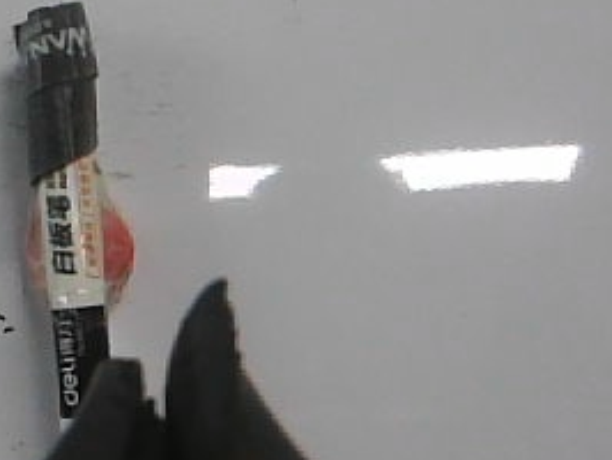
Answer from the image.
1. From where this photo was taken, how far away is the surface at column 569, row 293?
Depth: 0.335 metres.
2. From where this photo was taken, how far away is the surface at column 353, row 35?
Depth: 0.327 metres.
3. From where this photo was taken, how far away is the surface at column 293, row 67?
Depth: 0.325 metres.
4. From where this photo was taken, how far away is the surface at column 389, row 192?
Depth: 0.328 metres.
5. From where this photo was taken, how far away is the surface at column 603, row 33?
Depth: 0.337 metres.
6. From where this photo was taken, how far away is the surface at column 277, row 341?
Depth: 0.324 metres.
